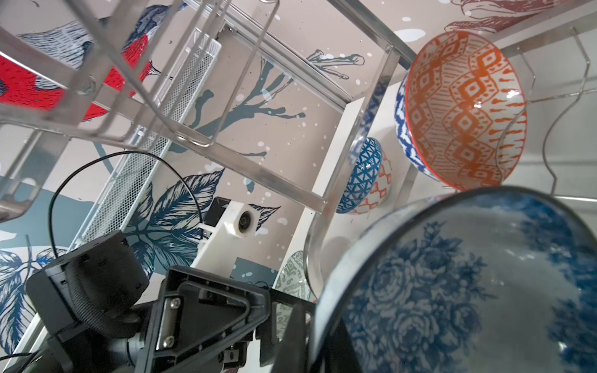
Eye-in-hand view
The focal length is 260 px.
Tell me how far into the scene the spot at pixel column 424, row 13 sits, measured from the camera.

Approx. 373 millimetres

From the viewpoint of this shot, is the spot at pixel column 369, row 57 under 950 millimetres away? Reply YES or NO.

YES

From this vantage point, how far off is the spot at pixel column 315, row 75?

Approx. 647 millimetres

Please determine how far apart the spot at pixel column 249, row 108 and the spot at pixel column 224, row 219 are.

Approx. 424 millimetres

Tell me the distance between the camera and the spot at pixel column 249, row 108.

Approx. 630 millimetres

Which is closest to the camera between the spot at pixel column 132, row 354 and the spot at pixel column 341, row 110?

The spot at pixel column 132, row 354

